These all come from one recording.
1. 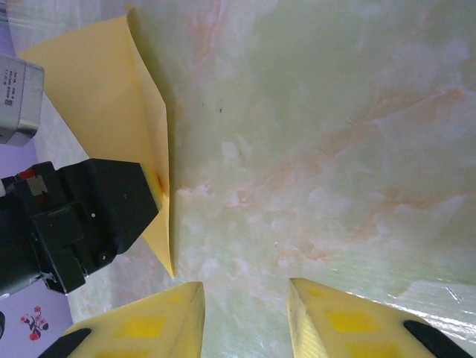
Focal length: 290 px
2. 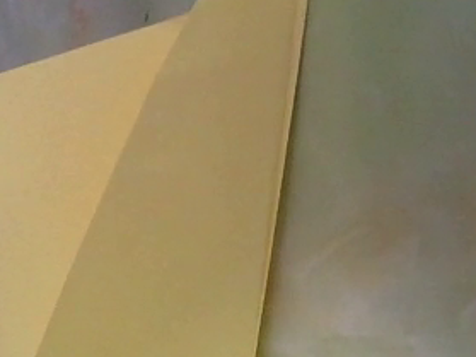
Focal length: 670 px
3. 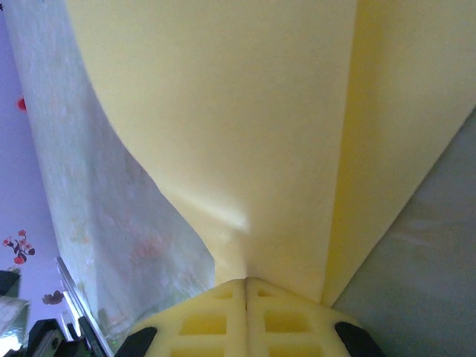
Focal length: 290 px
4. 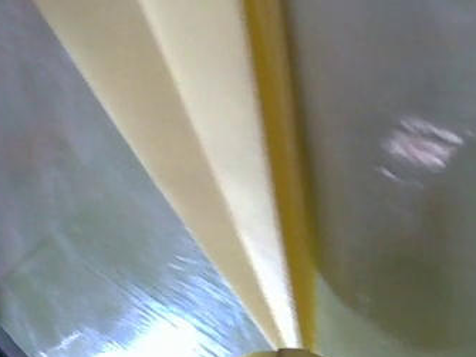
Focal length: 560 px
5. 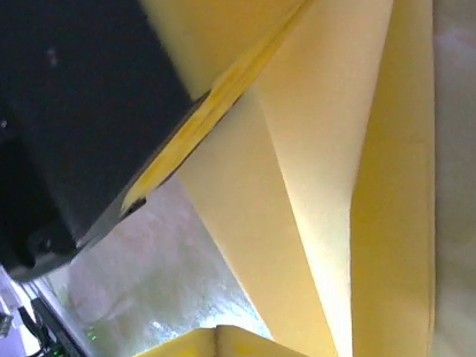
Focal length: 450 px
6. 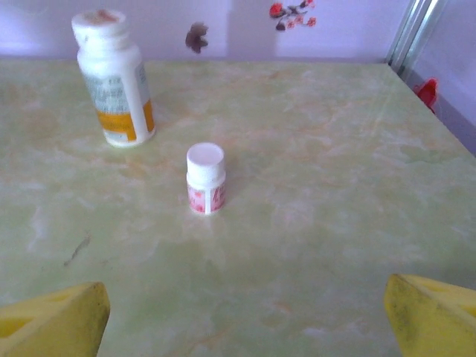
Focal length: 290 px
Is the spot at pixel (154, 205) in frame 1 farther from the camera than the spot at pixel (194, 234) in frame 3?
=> Yes
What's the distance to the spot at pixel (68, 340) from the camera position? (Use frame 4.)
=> 22.8 cm
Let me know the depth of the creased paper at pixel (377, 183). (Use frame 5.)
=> 10.0 cm
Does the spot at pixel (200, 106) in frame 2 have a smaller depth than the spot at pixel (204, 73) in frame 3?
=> No
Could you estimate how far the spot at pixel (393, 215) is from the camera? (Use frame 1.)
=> 10.6 cm
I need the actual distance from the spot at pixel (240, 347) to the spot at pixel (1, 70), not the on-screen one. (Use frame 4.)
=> 11.0 cm
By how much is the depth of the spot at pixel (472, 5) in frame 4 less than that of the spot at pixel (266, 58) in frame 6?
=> 38.8 cm
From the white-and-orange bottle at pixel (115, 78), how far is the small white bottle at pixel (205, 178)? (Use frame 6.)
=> 11.2 cm
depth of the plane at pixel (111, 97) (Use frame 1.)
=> 21.5 cm
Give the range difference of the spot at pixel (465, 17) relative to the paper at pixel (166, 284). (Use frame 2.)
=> -4.1 cm
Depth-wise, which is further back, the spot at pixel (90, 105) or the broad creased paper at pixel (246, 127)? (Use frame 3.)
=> The spot at pixel (90, 105)
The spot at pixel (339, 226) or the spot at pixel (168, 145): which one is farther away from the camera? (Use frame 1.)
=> The spot at pixel (168, 145)
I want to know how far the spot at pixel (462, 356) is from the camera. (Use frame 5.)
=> 9.9 cm
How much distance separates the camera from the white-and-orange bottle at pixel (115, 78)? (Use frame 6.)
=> 22.9 cm
